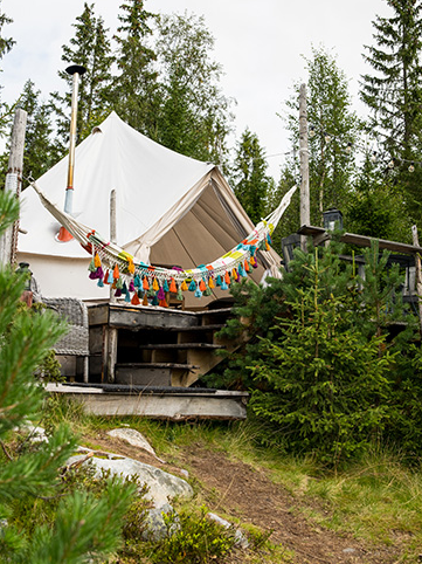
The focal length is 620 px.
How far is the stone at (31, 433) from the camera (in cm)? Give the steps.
Edge pixels: (22, 423), (47, 442)
Real span: about 17.6 cm
Span in the image = sqrt((47 - 22)^2 + (442 - 423)^2) = 31 px
Depth = focal length * real span / span in the image = 620 * 17.6 / 31 = 352.0 cm
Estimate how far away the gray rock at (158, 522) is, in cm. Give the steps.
Edge pixels: (160, 503), (160, 540)
Real span: about 17.1 cm
Span in the image = 540 - 503 = 37 px
Depth = focal length * real span / span in the image = 620 * 17.1 / 37 = 286.5 cm
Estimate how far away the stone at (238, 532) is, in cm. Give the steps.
Edge pixels: (209, 512), (247, 548)
Real span: about 26.0 cm
Span in the image = sqrt((247 - 209)^2 + (548 - 512)^2) = 52 px
Depth = focal length * real span / span in the image = 620 * 26.0 / 52 = 310.0 cm
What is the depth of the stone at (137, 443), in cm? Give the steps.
Edge pixels: (106, 432), (165, 462)
Real span: about 45.1 cm
Span in the image = sqrt((165 - 106)^2 + (462 - 432)^2) = 66 px
Depth = focal length * real span / span in the image = 620 * 45.1 / 66 = 423.7 cm
